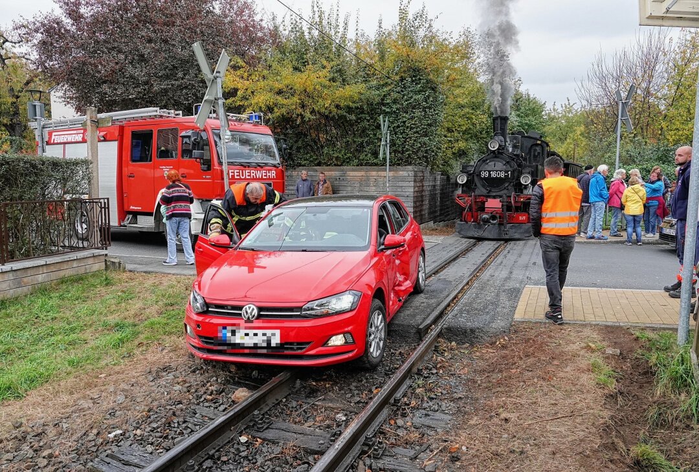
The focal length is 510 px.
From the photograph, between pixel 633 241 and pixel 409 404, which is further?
pixel 633 241

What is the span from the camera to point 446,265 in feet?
33.5

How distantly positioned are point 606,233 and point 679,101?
1076 cm

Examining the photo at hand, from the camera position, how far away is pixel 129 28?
1838 cm

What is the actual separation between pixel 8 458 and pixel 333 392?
2339 millimetres

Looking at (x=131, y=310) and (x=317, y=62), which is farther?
(x=317, y=62)

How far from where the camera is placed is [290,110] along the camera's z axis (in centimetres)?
1562

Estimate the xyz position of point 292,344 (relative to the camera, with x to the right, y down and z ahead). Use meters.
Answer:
(-0.47, 0.88, 4.19)

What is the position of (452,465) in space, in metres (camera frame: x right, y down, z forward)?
(0.67, 1.49, 3.33)

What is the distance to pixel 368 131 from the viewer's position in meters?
16.5

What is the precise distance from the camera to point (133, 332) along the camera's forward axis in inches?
236

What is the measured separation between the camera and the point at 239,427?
12.2ft

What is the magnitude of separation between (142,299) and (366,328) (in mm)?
4216

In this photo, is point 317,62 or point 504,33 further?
point 504,33

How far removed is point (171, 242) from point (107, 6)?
1318 cm

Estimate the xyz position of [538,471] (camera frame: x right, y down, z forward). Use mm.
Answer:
(1172, 1460, 3188)

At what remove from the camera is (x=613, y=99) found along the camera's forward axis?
27.1m

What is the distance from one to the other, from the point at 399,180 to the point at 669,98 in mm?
16297

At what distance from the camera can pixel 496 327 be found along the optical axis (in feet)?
19.3

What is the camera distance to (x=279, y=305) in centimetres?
420

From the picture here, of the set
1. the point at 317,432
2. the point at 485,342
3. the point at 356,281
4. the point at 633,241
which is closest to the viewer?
the point at 317,432

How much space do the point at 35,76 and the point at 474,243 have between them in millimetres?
23825

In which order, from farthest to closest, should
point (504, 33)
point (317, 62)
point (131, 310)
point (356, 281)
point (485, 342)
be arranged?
point (504, 33) → point (317, 62) → point (131, 310) → point (485, 342) → point (356, 281)
